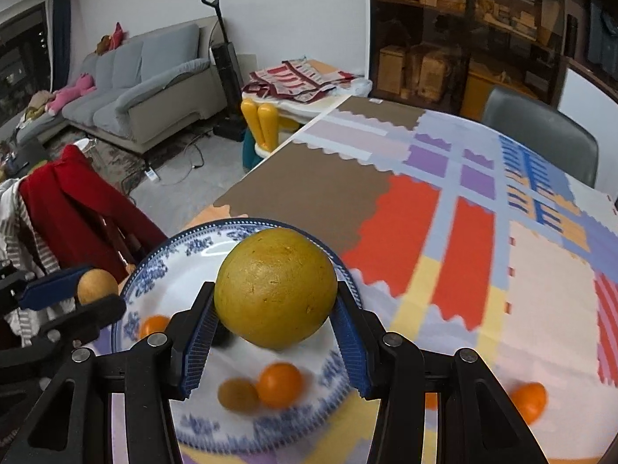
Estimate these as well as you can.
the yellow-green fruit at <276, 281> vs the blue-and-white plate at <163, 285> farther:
the blue-and-white plate
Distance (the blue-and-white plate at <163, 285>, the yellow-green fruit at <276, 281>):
7 inches
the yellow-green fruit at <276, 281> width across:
2 inches
